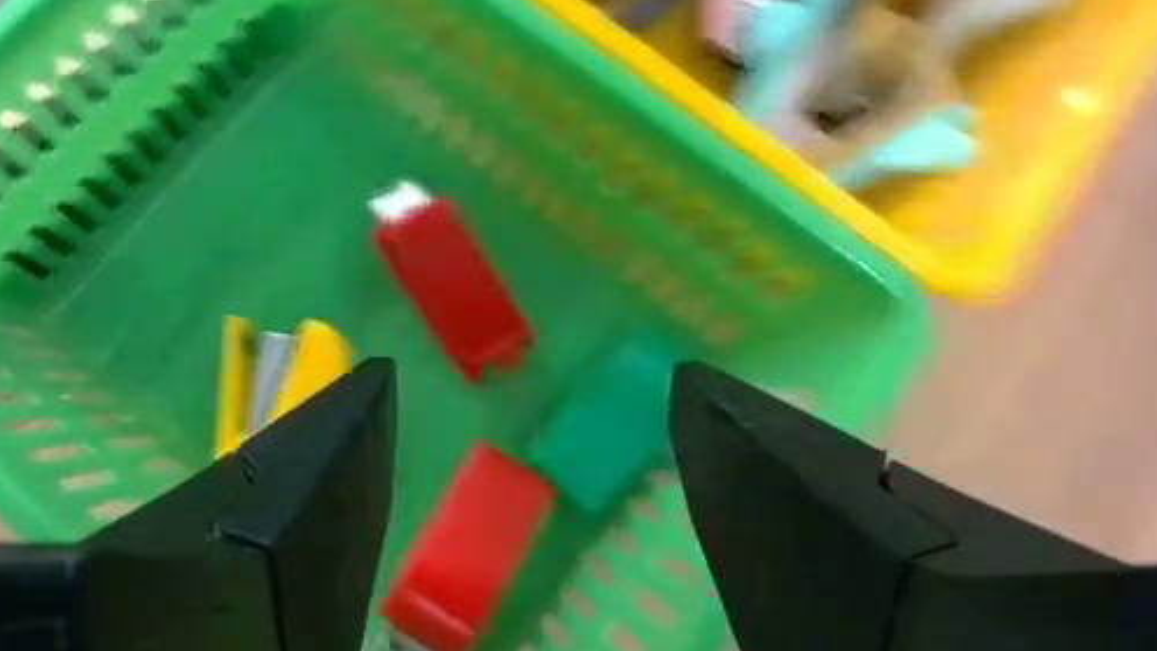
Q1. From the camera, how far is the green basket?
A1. Approximately 15.3 cm

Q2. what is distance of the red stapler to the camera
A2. Approximately 15.6 cm

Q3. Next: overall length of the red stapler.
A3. Approximately 4.6 cm

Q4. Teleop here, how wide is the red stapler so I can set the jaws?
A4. Approximately 1.8 cm

